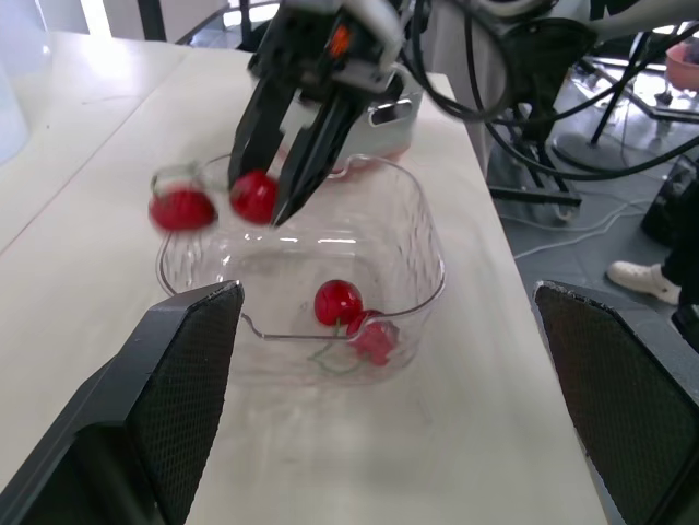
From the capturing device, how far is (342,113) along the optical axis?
0.216 metres

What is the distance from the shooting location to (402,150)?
0.454 m

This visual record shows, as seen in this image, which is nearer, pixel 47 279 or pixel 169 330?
pixel 169 330

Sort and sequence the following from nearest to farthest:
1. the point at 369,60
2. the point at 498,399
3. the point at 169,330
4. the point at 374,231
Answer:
the point at 169,330 < the point at 369,60 < the point at 498,399 < the point at 374,231

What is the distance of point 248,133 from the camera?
0.737 ft

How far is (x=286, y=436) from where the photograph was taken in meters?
0.228

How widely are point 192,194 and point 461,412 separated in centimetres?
18.9

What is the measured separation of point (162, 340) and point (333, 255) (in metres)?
0.271

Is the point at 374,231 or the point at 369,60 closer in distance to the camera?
the point at 369,60

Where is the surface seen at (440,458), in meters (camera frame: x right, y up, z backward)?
(0.048, -0.104, -0.226)

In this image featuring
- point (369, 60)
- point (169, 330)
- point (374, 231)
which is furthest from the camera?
point (374, 231)

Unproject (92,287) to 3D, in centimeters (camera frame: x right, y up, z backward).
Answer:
(-17.5, -1.7, -28.9)

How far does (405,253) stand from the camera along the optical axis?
34.9 centimetres

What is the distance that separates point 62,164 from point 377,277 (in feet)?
1.032

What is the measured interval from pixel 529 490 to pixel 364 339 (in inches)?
4.60

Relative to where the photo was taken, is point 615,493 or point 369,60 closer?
point 615,493

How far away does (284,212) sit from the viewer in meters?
0.216

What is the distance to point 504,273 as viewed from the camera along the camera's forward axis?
34.2cm

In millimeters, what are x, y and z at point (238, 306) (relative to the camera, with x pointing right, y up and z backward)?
(-26, -10, -99)

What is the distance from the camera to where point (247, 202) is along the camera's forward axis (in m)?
0.213

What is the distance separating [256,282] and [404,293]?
0.107 meters

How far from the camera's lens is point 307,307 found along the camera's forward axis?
0.295 m

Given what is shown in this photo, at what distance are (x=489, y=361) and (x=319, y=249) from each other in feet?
0.493
